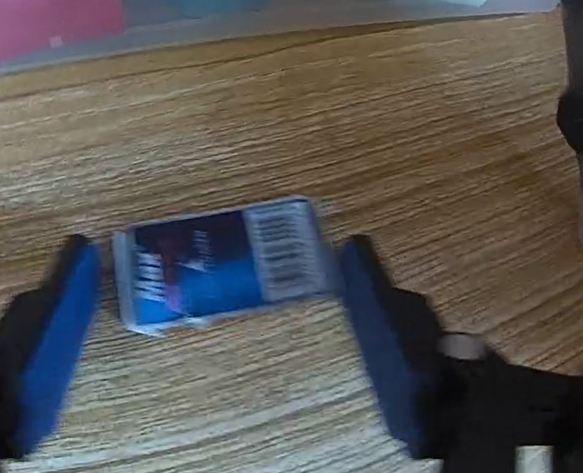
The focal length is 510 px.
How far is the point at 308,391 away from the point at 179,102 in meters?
0.09

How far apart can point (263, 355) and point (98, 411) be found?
42mm

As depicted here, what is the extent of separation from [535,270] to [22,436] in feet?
0.44

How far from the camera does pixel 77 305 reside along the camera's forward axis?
0.10 metres

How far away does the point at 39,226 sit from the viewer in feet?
0.41

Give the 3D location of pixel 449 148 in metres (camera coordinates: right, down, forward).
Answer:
(0.049, -0.025, 0.152)

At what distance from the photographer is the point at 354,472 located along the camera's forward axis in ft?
0.37

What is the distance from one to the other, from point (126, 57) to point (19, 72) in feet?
0.12

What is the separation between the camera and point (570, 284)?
0.14 m

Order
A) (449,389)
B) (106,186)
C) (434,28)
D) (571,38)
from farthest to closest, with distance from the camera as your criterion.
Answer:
(434,28) → (106,186) → (571,38) → (449,389)

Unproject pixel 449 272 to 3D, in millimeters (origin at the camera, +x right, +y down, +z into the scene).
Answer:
(43, 11, 136)

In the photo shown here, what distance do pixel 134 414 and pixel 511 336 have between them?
9.8cm

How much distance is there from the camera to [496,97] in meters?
0.16

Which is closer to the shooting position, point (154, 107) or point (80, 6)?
point (80, 6)

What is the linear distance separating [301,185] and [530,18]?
12.8 cm

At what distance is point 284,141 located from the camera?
0.476 ft

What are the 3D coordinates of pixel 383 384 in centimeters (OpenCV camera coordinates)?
(1.7, 2.8, 9.2)

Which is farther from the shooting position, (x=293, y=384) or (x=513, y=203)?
(x=513, y=203)

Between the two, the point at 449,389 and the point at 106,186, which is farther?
the point at 106,186

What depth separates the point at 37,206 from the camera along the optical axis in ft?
0.42

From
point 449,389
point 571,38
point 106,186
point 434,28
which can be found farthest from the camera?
point 434,28

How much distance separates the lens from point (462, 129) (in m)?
0.15

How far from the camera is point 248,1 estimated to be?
14.0 centimetres
